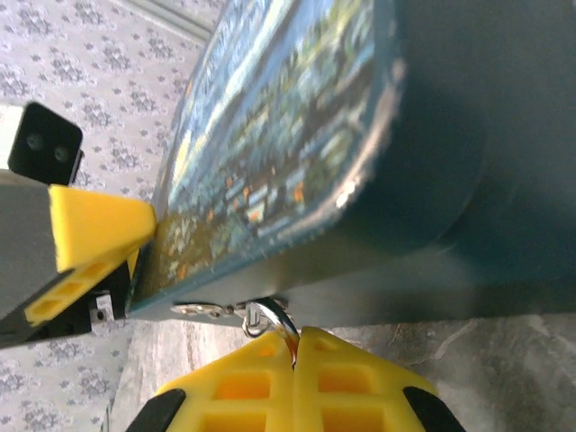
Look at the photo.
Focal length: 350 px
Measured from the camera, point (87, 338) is 0.576 meters away.
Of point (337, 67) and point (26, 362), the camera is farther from point (26, 362).
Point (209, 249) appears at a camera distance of 0.073 meters.
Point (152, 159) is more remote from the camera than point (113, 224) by 0.515 meters.
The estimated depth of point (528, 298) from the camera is 0.070 meters.
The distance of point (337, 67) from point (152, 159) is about 0.674 meters.
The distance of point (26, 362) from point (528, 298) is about 0.684 meters.
